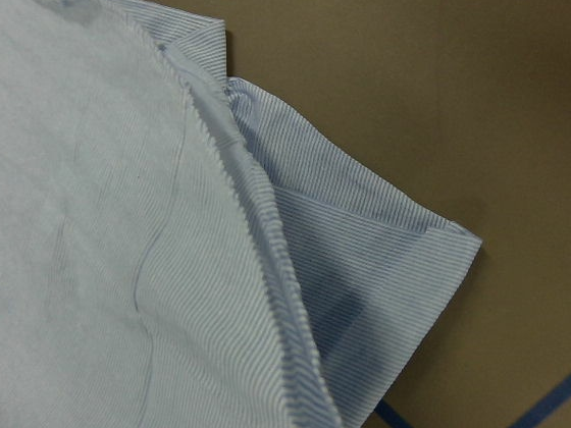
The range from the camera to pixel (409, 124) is 28.4 centimetres.
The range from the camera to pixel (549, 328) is 25.5 centimetres.
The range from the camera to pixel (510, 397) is 26.0 centimetres.
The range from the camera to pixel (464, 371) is 26.6 centimetres.
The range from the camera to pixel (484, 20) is 27.1 centimetres.
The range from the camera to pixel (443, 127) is 27.8 centimetres.
